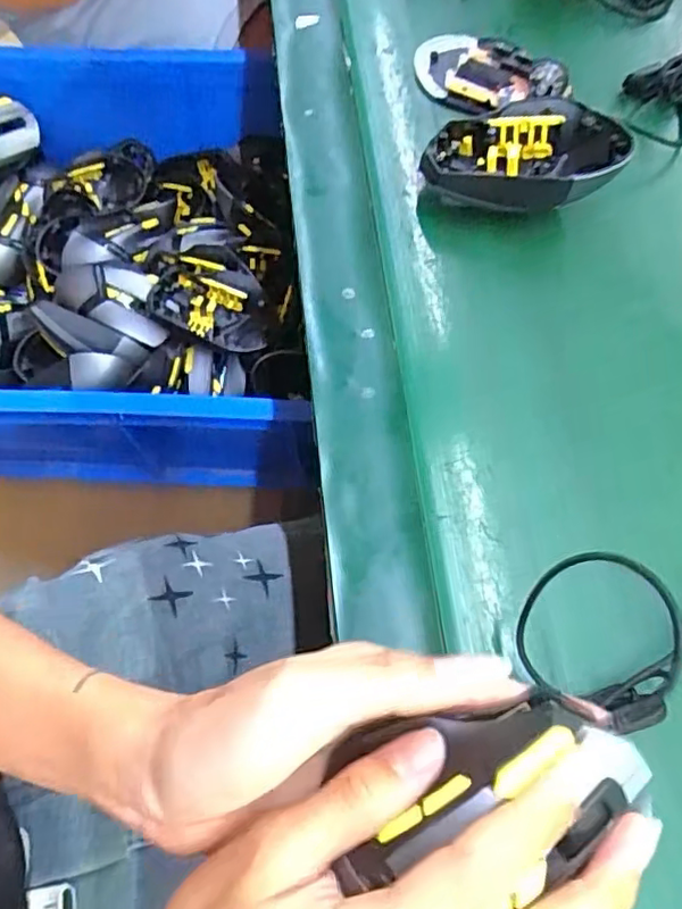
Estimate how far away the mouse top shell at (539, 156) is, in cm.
40.8
